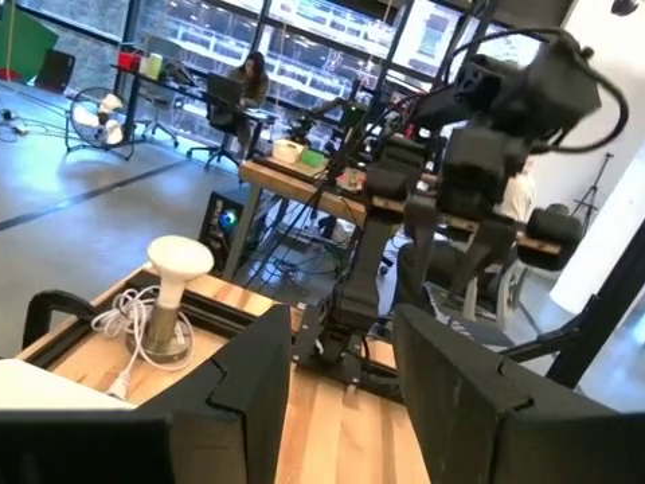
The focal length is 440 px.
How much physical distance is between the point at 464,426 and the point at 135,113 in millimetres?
4512

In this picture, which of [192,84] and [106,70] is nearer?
[192,84]

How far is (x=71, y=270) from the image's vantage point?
2.163m

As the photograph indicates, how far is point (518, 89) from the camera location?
37.6cm

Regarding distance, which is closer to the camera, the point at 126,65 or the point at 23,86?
the point at 126,65

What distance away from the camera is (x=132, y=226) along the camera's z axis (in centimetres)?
283.9

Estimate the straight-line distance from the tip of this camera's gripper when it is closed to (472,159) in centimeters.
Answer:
29.6

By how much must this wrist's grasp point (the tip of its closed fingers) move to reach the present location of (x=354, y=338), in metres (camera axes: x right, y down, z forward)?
(0.052, 0.157, 0.695)

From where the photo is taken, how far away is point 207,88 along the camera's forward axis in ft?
12.355

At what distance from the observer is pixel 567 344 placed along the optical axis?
68.9cm

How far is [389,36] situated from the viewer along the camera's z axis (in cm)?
424.9

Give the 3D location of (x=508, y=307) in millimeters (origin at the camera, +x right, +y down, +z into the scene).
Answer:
(959, 337, 2278)

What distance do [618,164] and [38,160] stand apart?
16.136 ft

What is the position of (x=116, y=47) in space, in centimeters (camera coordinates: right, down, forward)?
(-207.2, -195.0, 427.8)

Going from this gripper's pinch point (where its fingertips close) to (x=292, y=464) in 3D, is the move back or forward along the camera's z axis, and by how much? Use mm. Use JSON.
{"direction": "forward", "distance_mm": 444}

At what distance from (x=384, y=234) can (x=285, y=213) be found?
2.534m

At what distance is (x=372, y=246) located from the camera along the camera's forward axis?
70.4 cm

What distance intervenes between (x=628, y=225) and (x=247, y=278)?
3.213 m

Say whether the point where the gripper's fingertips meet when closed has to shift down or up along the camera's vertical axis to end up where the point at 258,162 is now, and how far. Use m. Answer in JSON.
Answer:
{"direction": "up", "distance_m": 0.397}

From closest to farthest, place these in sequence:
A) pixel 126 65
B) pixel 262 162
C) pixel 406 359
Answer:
pixel 406 359
pixel 262 162
pixel 126 65

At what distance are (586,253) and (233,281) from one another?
3.189 m

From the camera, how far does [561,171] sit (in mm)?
4082

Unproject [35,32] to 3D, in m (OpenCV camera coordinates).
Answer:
(-2.651, -1.932, 3.894)

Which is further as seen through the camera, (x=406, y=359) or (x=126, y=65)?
(x=126, y=65)

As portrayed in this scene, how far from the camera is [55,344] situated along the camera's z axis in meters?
0.573

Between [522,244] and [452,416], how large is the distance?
0.357 m

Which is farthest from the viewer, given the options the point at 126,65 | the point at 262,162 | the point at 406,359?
the point at 126,65
